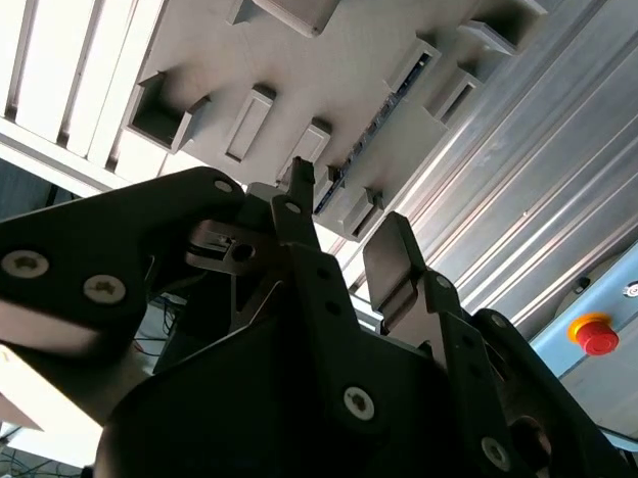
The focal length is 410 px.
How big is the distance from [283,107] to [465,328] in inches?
9.16

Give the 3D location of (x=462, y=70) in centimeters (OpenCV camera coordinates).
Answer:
(9.4, -11.0, 26.4)

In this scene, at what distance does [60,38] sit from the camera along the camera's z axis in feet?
0.907

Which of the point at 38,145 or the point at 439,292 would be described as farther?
the point at 38,145

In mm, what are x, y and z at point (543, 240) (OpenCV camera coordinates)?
(197, 1, 355)

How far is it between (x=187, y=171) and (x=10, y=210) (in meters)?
1.563

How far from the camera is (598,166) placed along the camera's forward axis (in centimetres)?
31.8

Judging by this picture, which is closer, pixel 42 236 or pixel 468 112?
pixel 42 236

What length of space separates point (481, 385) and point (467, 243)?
29.3 cm

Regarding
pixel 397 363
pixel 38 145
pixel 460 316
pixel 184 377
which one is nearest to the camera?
pixel 184 377

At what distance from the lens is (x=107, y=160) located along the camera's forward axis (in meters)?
0.329

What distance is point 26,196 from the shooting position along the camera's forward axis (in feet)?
4.223

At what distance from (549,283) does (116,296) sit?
0.402 meters

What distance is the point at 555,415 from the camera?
0.318 feet

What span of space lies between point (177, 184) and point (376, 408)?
0.070 meters

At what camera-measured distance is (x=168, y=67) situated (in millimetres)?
280

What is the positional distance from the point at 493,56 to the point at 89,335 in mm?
295

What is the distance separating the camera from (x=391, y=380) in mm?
82

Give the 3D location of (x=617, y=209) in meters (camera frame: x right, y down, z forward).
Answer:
(0.250, -0.024, 0.338)

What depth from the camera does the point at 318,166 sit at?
31.7 cm

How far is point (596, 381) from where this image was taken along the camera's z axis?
40.1 centimetres

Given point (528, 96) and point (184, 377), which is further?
point (528, 96)

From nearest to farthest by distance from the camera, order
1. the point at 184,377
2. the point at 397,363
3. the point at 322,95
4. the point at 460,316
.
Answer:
the point at 184,377 < the point at 397,363 < the point at 460,316 < the point at 322,95
